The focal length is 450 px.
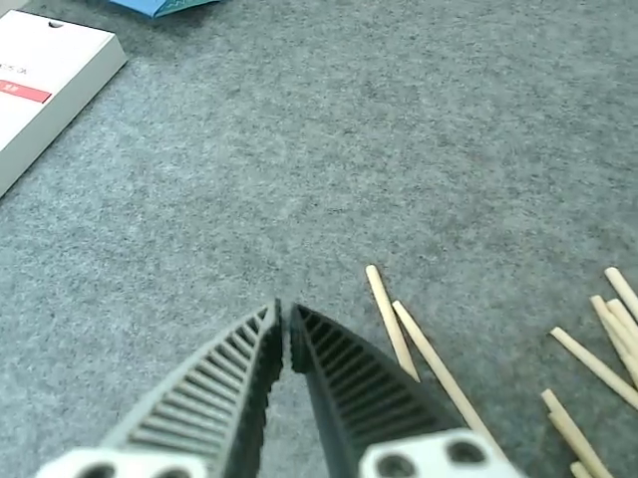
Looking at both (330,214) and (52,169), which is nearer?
(330,214)

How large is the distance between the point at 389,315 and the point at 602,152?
0.161 m

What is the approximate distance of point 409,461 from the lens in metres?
0.071

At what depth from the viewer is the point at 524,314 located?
212 mm

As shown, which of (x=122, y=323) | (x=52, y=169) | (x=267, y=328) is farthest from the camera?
(x=52, y=169)

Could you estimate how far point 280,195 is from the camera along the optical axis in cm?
25.8

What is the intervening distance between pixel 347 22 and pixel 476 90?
0.114 meters

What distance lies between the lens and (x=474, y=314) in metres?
0.214

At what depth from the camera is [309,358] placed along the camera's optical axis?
0.111m

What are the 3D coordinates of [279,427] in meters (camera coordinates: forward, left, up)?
(0.194, 0.016, -0.081)

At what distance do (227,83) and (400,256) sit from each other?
177 mm

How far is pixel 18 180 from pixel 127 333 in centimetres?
13.6

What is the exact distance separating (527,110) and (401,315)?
160 millimetres

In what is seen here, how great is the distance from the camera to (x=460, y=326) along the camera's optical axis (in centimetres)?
21.1

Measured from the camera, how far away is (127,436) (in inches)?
3.21

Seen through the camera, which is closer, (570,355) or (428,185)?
(570,355)

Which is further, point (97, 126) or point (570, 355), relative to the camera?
point (97, 126)

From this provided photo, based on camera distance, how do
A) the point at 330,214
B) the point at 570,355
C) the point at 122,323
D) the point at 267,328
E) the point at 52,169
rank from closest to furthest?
the point at 267,328 → the point at 570,355 → the point at 122,323 → the point at 330,214 → the point at 52,169

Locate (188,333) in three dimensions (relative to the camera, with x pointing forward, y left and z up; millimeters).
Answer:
(220, 63, -46)

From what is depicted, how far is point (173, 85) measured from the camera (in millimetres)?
316

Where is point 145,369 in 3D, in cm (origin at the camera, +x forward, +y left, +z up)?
(21.2, 8.1, -6.1)

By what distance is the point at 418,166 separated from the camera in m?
0.262

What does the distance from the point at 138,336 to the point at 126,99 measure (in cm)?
17.6
